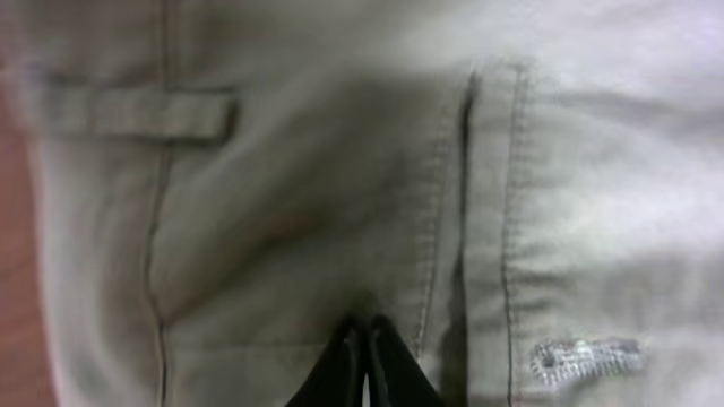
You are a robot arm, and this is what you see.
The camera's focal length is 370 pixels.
Is the shorts @ <283, 204> in excess of 3.9 cm from the lens? True or false? -> true
Let me know the depth of the surface at <390, 245>. Measure in centimetres. Digits only. -> 9.0
Give an estimate of the distance between the buttonhole @ <583, 356> and the shorts @ <283, 204>. Measure in centimetres. Digits only. -> 8.1
Could you tell me how far apart the surface at <594, 27> and the surface at <227, 143> really are? Measure in centimetres. Digits only. -> 9.3
What distance is the buttonhole @ <583, 356> from the camera at? Measure in centimetres. Digits only. -> 8.6
Depth to the surface at <149, 357>, please. Measure in centimetres. Digits only. -> 9.6
Estimate depth: the surface at <227, 143>. Measure in centimetres. Digits only. -> 9.1
Roughly how far is the surface at <149, 357> from the surface at <220, 304> in the actual scene? Measure in centimetres. Digits only. -> 2.4
